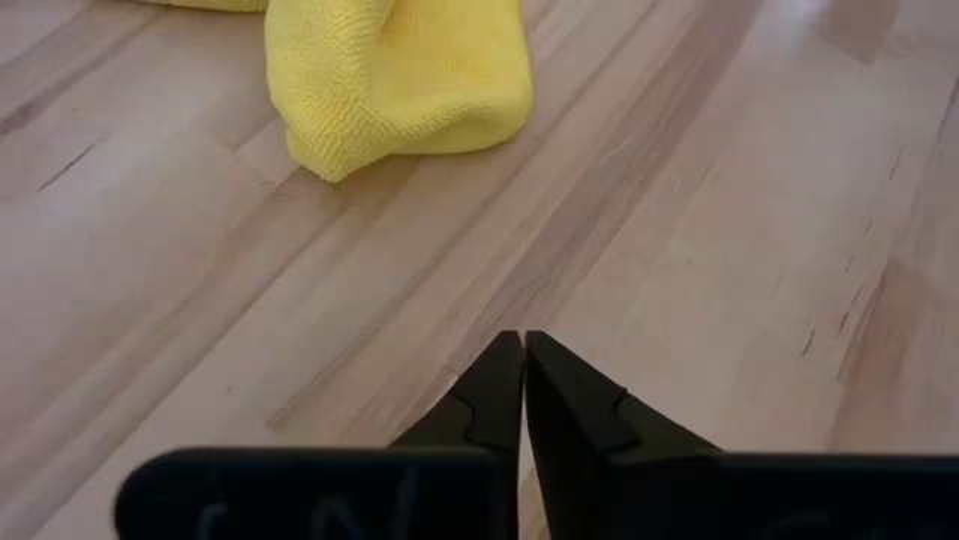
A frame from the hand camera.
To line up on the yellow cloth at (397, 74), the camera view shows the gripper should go up.
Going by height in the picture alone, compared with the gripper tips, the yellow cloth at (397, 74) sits higher.
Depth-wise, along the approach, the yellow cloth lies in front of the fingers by 4 in.
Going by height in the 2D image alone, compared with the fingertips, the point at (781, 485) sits lower.
